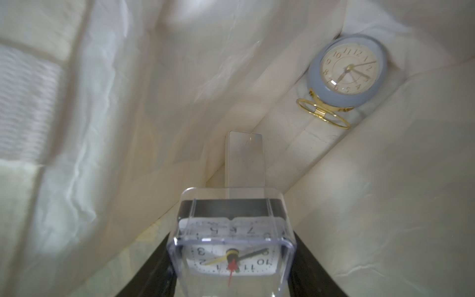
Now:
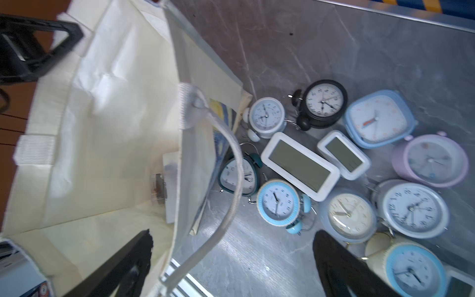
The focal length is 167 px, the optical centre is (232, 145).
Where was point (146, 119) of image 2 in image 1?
[240, 69]
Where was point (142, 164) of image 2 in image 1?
[201, 140]
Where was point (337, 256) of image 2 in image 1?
on the gripper
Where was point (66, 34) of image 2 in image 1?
moved
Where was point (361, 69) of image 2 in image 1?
out of view
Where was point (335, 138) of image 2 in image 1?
out of view
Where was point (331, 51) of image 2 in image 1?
out of view
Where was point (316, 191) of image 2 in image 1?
out of view
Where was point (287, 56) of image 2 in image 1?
out of view
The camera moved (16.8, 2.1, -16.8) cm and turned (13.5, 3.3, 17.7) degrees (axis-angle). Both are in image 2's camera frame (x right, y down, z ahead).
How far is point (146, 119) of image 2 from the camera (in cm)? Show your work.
In image 1: (240, 69)
Lens distortion: small, but non-square pixels can throw off triangulation
Depth by eye ~ 36.3 cm
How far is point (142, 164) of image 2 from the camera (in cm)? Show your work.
In image 1: (201, 140)
Lens distortion: small
Without the rotation = (201, 140) rotated by (-13.5, -3.3, -17.7) degrees = (196, 191)
Disparity in x = 196 - 142 = 54 px
Pixels from centre = 196 - 232 = -36 px
Depth = (focal length * move right - pixels from centre * move ahead) / disparity = (167 * 16.8 - (-36) * (-16.8)) / 54 = (2805.6 - 604.8) / 54 = 2200.8 / 54 = 40.8 cm
